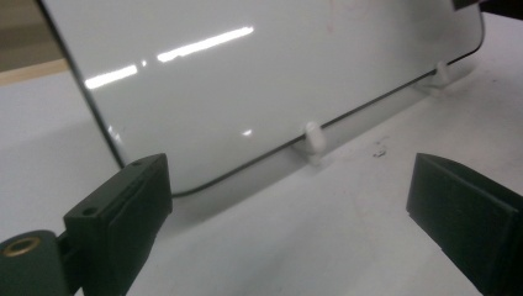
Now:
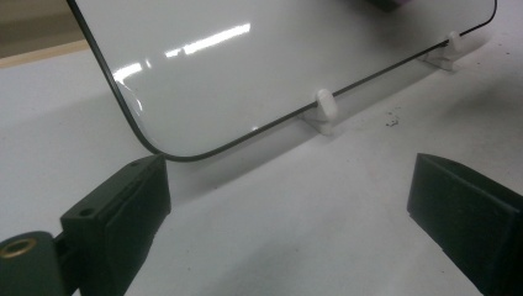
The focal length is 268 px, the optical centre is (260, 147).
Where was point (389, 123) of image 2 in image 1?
[376, 154]
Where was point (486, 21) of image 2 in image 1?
[474, 49]
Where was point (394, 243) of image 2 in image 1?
[377, 282]
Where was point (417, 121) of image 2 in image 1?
[405, 151]
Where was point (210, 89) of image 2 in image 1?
[198, 125]
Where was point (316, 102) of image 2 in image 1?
[304, 135]
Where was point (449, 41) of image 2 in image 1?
[437, 70]
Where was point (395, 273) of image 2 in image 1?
out of view
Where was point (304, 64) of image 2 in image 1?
[292, 98]
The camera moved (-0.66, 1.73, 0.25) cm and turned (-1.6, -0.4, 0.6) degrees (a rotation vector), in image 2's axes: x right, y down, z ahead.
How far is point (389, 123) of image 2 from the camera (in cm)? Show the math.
In image 1: (376, 154)
Lens distortion: small
Without the rotation = (376, 154) rotated by (1.6, 0.4, -0.6) degrees = (378, 145)
Shift in y = 145 - 123 = 22 px
Pixels from centre = 145 - 147 = -2 px
Depth = (focal length * move down - pixels from centre * move ahead) / shift = (268 * 1.73 - (-2) * 0.25) / 22 = (463.64 - (-0.5)) / 22 = 464.14 / 22 = 21.1 cm
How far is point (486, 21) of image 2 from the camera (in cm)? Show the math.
In image 1: (474, 49)
Lens distortion: small
Without the rotation = (474, 49) rotated by (1.6, 0.4, -0.6) degrees = (478, 38)
Shift in y = 38 - 21 = 17 px
Pixels from centre = 38 - 147 = -109 px
Depth = (focal length * move down - pixels from centre * move ahead) / shift = (268 * 1.73 - (-109) * 0.25) / 17 = (463.64 - (-27.25)) / 17 = 490.89 / 17 = 28.9 cm
